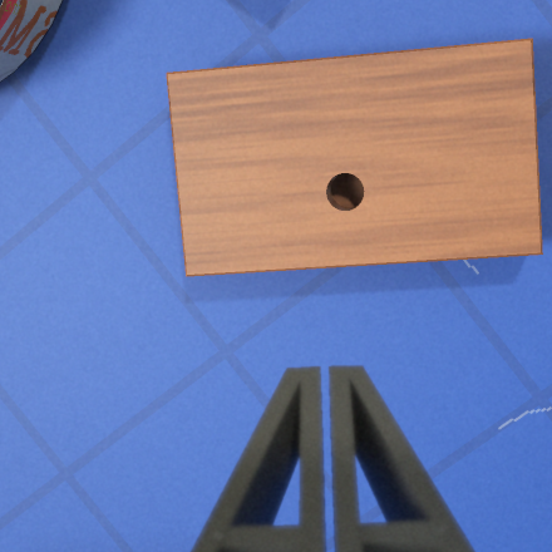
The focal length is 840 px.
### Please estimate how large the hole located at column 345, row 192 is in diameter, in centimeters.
0.8

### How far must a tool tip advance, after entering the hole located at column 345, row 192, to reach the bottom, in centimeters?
1.1

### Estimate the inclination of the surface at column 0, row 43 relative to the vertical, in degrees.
0

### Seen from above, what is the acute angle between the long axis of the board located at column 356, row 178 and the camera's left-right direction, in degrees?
5

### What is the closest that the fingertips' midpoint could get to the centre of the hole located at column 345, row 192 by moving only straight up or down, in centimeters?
1.9

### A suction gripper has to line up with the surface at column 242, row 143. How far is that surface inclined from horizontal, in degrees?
0

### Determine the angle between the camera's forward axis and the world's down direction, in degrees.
13

